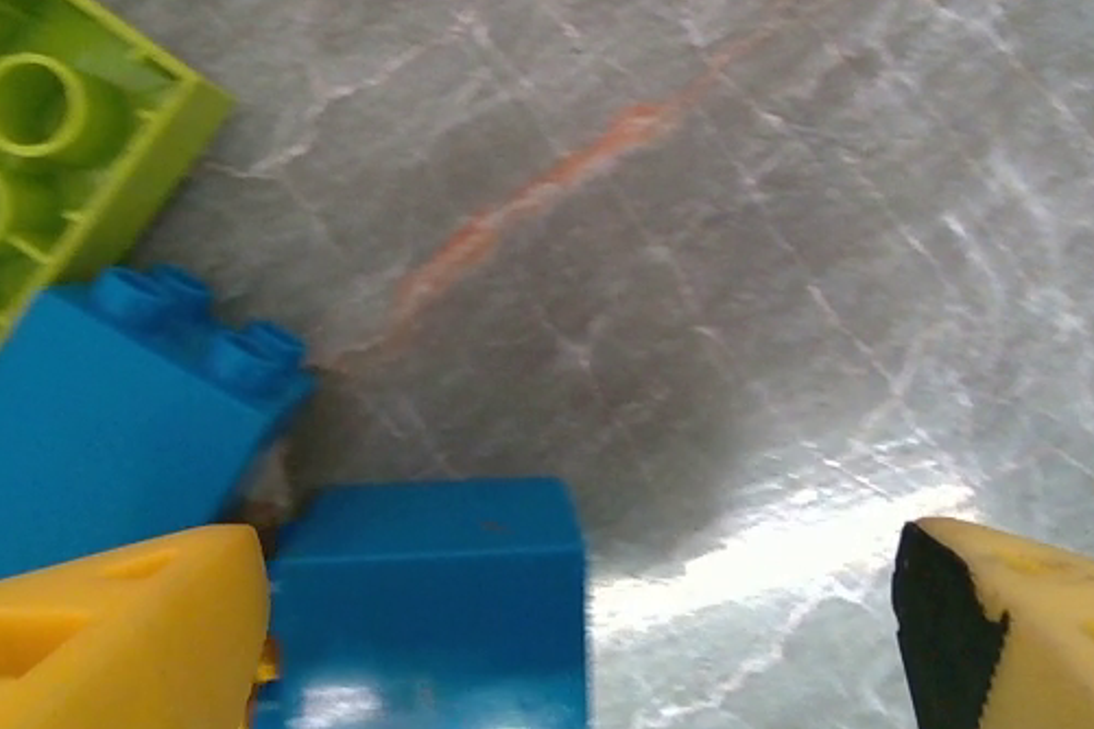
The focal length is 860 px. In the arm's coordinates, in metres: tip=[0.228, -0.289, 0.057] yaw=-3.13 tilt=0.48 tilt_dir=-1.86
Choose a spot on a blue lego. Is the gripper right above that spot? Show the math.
Blue lego: pixel (431, 620)
Where the gripper would land: (551, 514)
Error right in the image ≈ -0.015 m
Error up in the image ≈ -0.011 m
Image right, in the arm's axes = (cos(yaw), sin(yaw)) = (cos(-3.13), sin(-3.13)) = (-1.000, -0.012)
Image up, in the arm's axes = (-sin(yaw), cos(yaw)) = (0.012, -1.000)
Move = error right × image right + error up × image up = -0.015 × (-1.000, -0.012) + (-0.011) × (0.012, -1.000) = (0.015, 0.011) m
Target = tip + move = (0.228, -0.289) + (0.015, 0.011) = (0.243, -0.278) m
Length of the move = √(0.015² + 0.011²) = 0.019 m
Lined up (within 0.02 m)? 0.019 < 0.02, so yes
